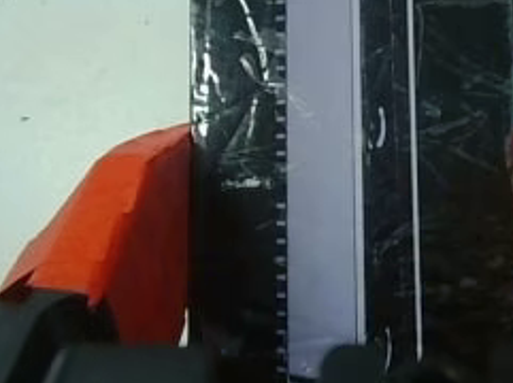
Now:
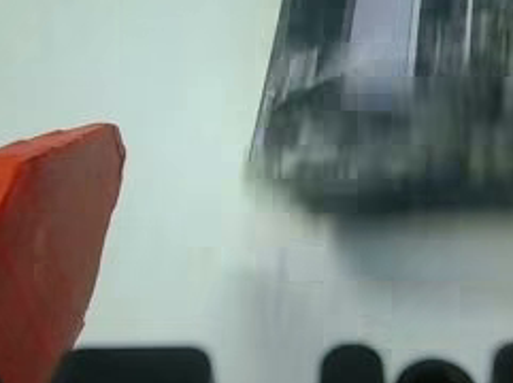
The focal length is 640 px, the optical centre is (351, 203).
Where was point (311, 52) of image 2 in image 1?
moved
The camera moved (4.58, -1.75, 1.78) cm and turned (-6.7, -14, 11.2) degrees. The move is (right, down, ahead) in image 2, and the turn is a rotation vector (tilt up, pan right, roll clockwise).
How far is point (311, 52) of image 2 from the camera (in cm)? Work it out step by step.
In image 1: it moved, so can't triangulate
Depth ≈ 13.9 cm
